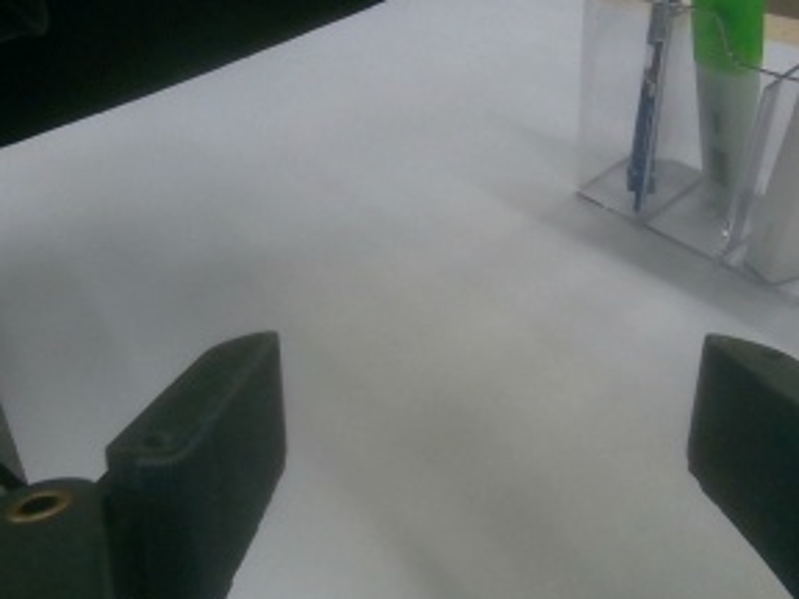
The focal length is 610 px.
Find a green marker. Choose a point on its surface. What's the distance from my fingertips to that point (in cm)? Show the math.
Where the fingertips would meet: pixel (479, 362), depth ≈ 11.2 cm
Green marker: pixel (736, 31), depth ≈ 20.7 cm
Forward = object depth − fingertip depth = 20.7 − 11.2 = 9.5 cm
Right of the fingertips ≈ 9.6 cm
Down from the fingertips ≈ -10.9 cm
Straight-line distance = √(forward² + right² + down²) = √(9.5² + 9.6² + (-10.9)²) = 17.4 cm
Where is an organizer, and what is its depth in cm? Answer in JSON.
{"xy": [778, 167], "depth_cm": 21.6}
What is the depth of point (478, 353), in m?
0.244
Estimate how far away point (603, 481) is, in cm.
19.9
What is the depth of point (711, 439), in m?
0.094
